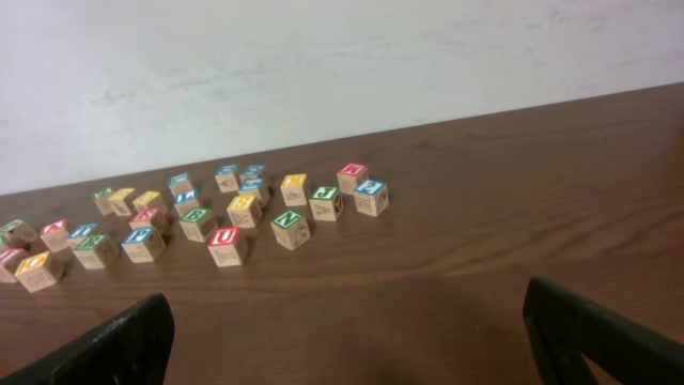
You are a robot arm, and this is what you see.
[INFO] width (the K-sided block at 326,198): 1.5 inches
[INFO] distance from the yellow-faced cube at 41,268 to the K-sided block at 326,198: 13.3 inches
